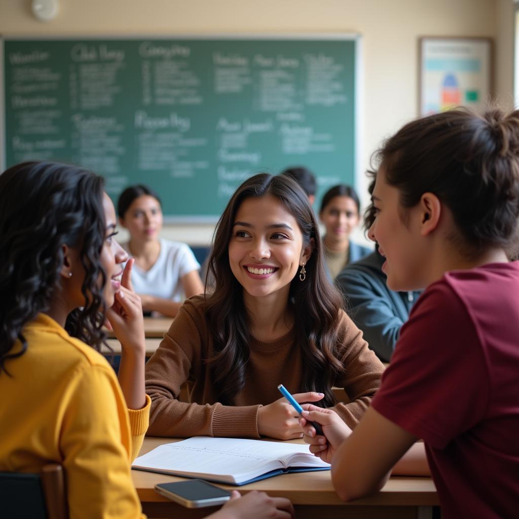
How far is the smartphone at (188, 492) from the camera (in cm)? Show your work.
Opposite edges: (162, 496), (229, 490)
Real size across the line of sight ≈ 11.4 cm
Apparent size = √((229 - 162)² + (496 - 490)²) = 67 px
Focal length ≈ 670 px
Distance = focal length × real size / apparent size = 670 × 11.4 / 67 = 114.0 cm
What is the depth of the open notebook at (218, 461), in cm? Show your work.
Opposite edges: (141, 456), (329, 468)
Real size across the line of sight ≈ 37.1 cm
Apparent size = √((329 - 141)² + (468 - 456)²) = 188 px
Distance = focal length × real size / apparent size = 670 × 37.1 / 188 = 132.2 cm
